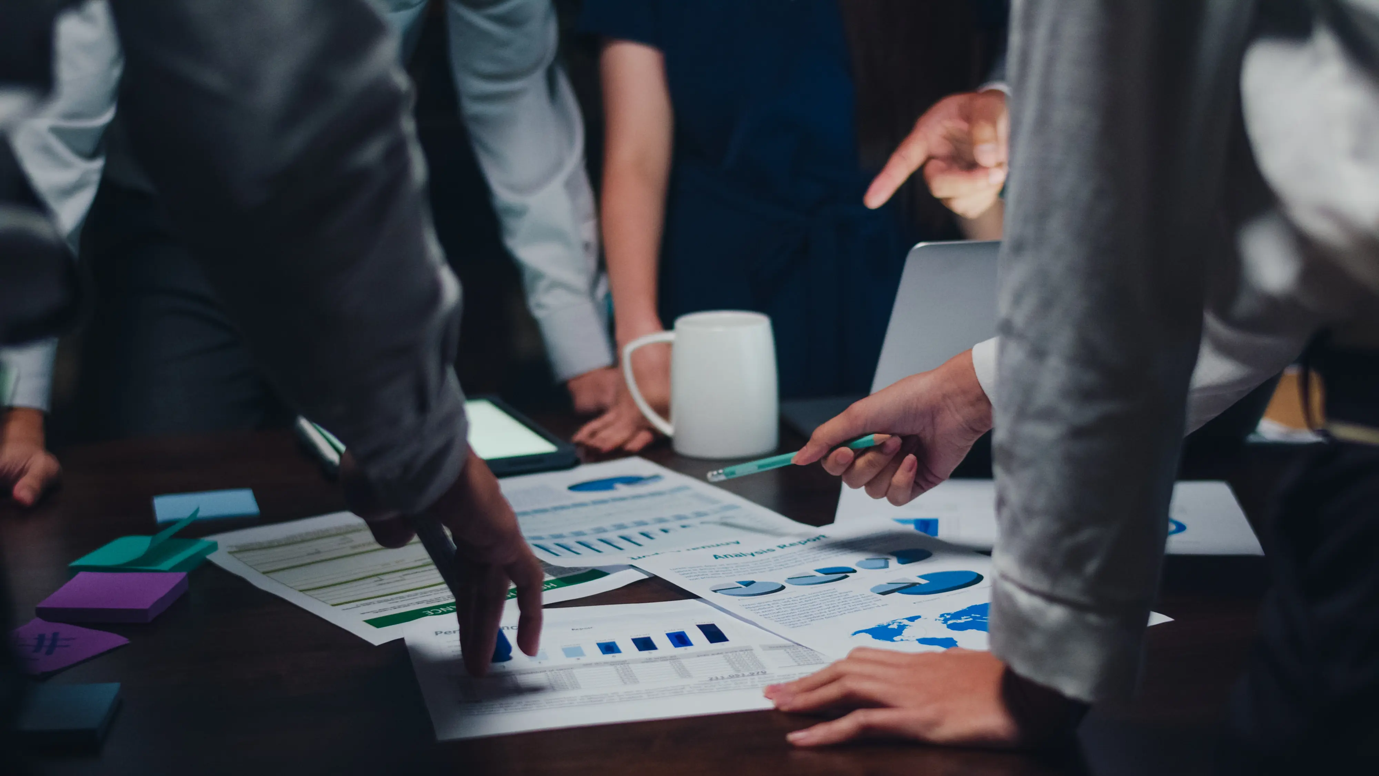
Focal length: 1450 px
Out of the printed report document @ (848, 587) and the silver laptop, closest to the camera is the printed report document.
The real-world width of the white ceramic mug is close to 105 millimetres.
From the viewpoint of this photo, the teal and white pen @ (786, 459) is 894 millimetres away.
The longest visible dimension of the printed report document @ (848, 587) is 286 millimetres.
